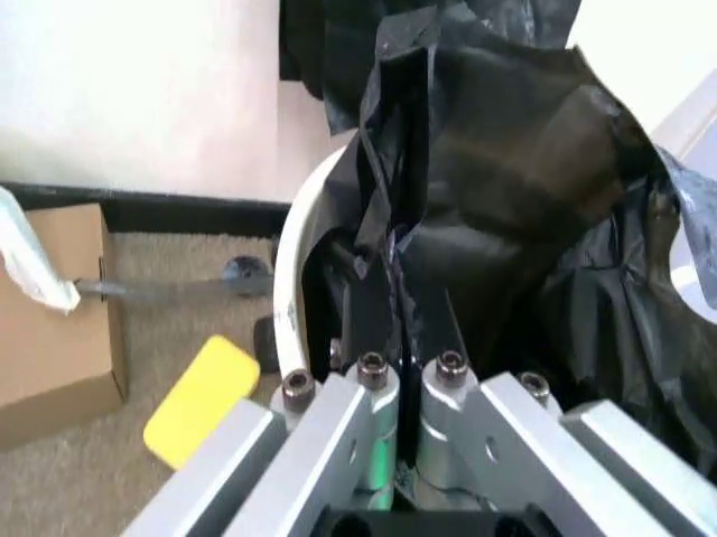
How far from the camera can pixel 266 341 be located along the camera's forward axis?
1.482 ft

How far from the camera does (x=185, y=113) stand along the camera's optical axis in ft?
1.38

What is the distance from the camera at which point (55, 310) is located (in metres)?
0.35

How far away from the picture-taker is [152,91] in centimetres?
39.8

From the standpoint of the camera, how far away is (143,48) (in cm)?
37.2

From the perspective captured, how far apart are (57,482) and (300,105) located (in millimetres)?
380

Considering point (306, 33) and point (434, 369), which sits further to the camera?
point (306, 33)

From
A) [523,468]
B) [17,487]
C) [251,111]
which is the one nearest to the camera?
[523,468]

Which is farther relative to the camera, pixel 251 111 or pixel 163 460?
pixel 251 111

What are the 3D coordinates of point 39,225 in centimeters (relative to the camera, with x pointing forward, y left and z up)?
(39.5, 34.9, 3.9)

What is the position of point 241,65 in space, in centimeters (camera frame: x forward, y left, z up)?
(40.1, 12.8, 17.3)

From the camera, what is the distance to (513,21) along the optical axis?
36.0 cm

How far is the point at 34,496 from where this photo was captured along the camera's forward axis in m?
0.32

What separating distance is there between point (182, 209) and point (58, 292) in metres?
0.18

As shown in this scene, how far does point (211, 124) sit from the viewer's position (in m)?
0.43

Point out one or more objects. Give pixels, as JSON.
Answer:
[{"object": "bag", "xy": [505, 178]}]

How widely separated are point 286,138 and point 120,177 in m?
0.21

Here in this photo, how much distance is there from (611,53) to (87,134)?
65.6 centimetres
